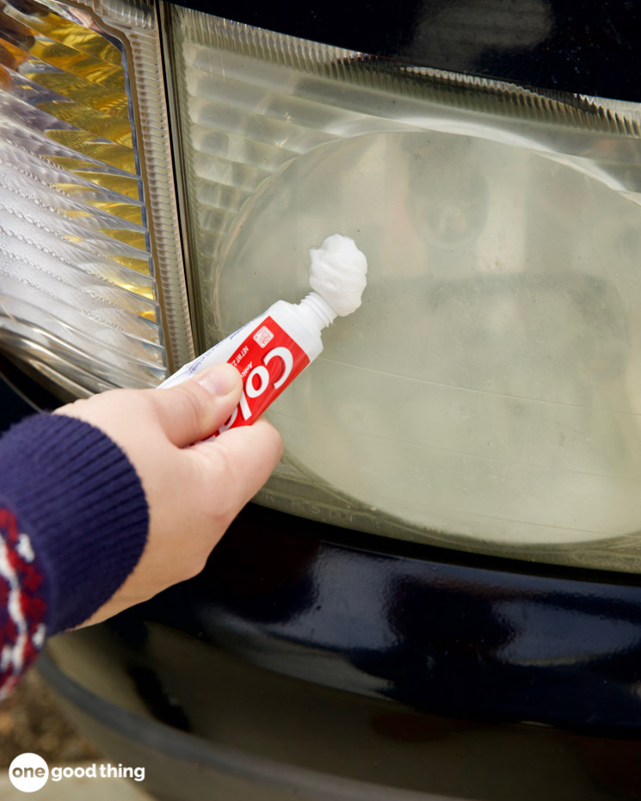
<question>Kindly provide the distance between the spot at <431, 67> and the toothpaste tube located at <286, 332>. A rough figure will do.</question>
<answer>11 centimeters</answer>
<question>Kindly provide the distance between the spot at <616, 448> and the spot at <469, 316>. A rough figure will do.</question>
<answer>7 centimeters</answer>
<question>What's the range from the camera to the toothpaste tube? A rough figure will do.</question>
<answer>45 centimeters</answer>
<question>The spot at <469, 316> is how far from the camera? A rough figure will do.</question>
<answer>43 centimeters</answer>
